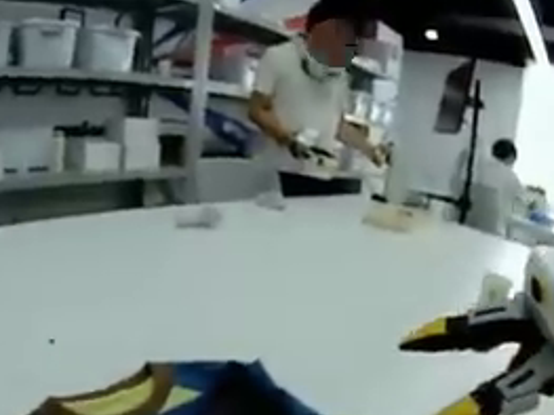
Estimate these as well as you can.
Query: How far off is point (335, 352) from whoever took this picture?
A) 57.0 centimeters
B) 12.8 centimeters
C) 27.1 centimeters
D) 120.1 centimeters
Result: A
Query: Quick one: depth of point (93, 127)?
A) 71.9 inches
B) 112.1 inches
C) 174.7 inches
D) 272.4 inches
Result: B
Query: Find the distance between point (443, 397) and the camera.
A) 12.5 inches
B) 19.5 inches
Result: B
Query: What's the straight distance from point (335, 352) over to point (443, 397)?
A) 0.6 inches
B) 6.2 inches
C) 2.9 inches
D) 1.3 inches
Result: B
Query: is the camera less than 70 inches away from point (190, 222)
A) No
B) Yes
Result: B
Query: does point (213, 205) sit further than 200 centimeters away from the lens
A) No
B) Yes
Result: A
